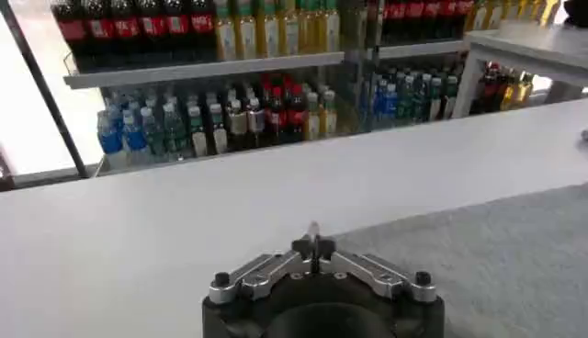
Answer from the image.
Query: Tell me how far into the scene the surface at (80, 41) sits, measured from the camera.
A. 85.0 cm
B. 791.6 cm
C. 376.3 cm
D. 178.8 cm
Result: A
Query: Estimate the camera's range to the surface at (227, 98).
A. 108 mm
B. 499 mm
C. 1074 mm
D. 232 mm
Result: C
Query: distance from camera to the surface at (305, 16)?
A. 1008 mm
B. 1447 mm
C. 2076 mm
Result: A
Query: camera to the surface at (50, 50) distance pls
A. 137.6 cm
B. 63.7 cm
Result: A
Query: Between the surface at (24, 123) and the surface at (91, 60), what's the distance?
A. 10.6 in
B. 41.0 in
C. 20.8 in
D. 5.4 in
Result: B
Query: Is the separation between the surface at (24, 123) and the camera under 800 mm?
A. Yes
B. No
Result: B
